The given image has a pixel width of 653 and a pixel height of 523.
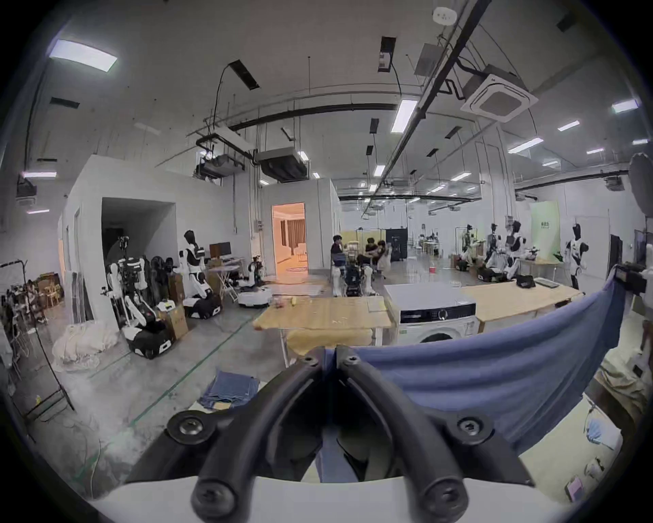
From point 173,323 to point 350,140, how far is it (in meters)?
7.993

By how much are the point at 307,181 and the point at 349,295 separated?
4.576m

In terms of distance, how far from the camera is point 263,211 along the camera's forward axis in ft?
20.011

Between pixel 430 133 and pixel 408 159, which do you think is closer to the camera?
pixel 430 133

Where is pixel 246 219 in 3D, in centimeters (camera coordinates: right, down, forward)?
(-243.5, -129.4, 546.9)

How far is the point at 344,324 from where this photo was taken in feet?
4.064

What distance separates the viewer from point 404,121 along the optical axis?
282.3 cm

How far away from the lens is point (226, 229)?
5.372 metres

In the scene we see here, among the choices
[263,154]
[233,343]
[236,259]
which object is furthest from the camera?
[236,259]

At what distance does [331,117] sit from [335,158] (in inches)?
107.19

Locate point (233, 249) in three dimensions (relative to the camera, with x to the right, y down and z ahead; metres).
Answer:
(-2.877, -0.393, 5.537)

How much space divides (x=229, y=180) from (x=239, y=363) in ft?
18.040

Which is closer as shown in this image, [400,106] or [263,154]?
[400,106]

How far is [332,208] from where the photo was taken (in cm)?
626.8

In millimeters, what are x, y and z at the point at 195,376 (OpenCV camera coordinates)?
(-1371, 1189, 1490)

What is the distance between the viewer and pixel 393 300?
1.287m

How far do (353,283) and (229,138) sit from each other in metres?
3.593

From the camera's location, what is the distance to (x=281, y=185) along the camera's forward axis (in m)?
5.986

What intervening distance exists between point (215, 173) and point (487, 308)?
21.101 feet

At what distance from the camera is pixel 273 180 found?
626.9 centimetres

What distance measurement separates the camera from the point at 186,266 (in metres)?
2.776

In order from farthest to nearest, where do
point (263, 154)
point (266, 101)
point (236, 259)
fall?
1. point (236, 259)
2. point (263, 154)
3. point (266, 101)

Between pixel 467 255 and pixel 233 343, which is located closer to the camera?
pixel 233 343
